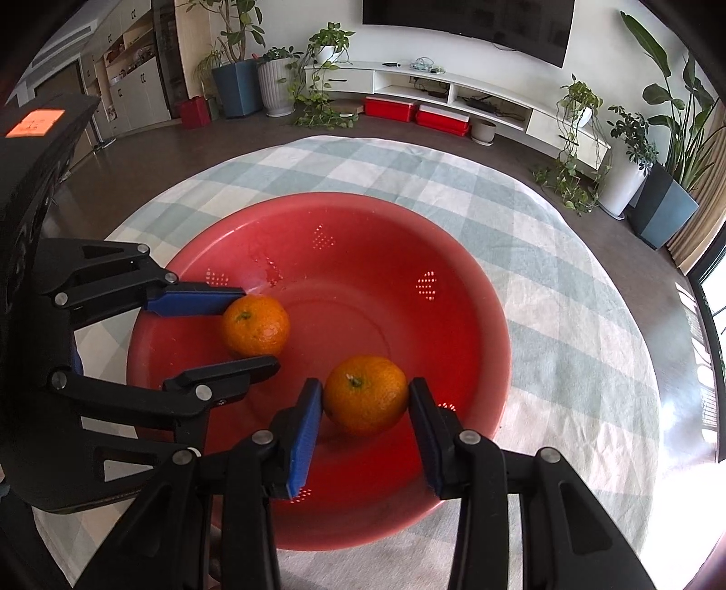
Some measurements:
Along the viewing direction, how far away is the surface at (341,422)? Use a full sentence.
The surface at (341,422) has a depth from the camera of 11.0 centimeters.
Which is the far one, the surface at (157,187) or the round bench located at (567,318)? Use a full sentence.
Between the round bench located at (567,318) and the surface at (157,187), the one that lies farther from the camera is the surface at (157,187).
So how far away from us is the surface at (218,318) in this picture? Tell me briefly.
The surface at (218,318) is at a depth of 16.5 centimeters.
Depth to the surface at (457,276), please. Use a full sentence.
The picture puts the surface at (457,276) at a depth of 14.4 centimeters.
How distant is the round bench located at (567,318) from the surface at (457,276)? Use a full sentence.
The distance from the surface at (457,276) to the round bench located at (567,318) is 13.5 centimeters.
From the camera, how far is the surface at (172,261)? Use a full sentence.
From the lens, the surface at (172,261) is about 14.0 centimeters away.
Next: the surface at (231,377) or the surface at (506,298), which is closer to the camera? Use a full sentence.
The nearer to the camera, of the surface at (231,377) and the surface at (506,298), is the surface at (231,377).
